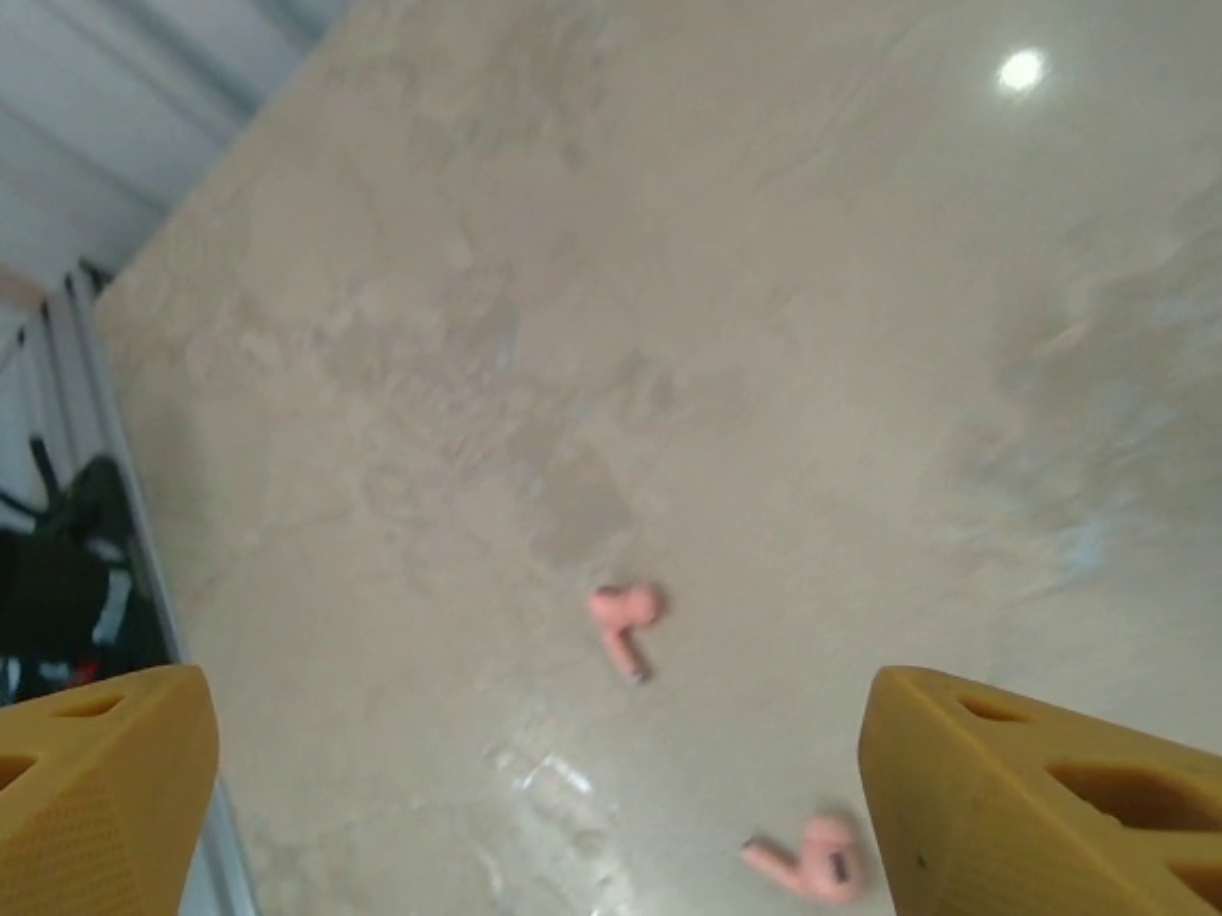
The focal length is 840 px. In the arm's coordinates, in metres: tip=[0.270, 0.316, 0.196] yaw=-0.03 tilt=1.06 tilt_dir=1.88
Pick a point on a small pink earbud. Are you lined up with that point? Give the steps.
Small pink earbud: pixel (625, 608)
Spot straight below the gripper: (885, 804)
Gap right in the picture ~ -0.070 m
Gap up in the picture ~ 0.062 m
Picture right, in the arm's axes = (cos(yaw), sin(yaw)) = (cos(-0.03), sin(-0.03)) = (1.000, -0.030)
Picture up, in the arm's axes = (-sin(yaw), cos(yaw)) = (0.030, 1.000)
Move = gap right * picture right + gap up * picture up = -0.070 * (1.000, -0.030) + 0.062 * (0.030, 1.000) = (-0.068, 0.064) m
New position = tip + move = (0.270, 0.316) + (-0.068, 0.064) = (0.202, 0.380) m
Distance to move = sqrt((-0.068)**2 + 0.064**2) = 0.093 m
Lined up (within 0.02 m)? 0.093 >= 0.02, so no
